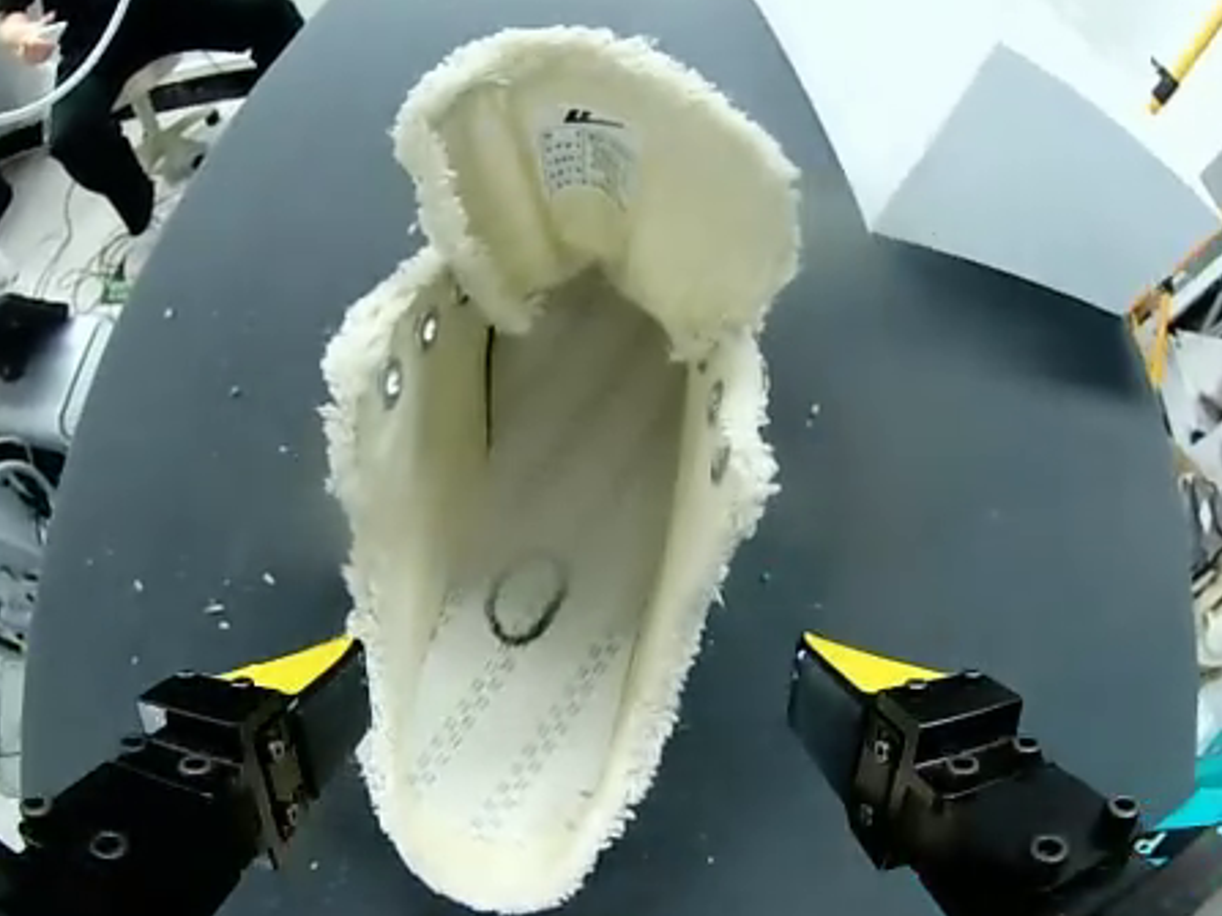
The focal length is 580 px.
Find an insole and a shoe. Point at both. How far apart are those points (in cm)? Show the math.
Insole: pixel (556, 564), depth ≈ 18.2 cm
Shoe: pixel (556, 468), depth ≈ 19.6 cm
Difference across the image ≈ 3.0 cm
Depth difference = 19.6 − 18.2 = 1.4 cm
Distance = √(difference across the image² + depth difference²) = √(3.0² + 1.4²) = 3.3 cm
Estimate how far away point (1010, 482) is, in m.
0.231
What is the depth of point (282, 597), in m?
0.175
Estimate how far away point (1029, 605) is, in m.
0.207
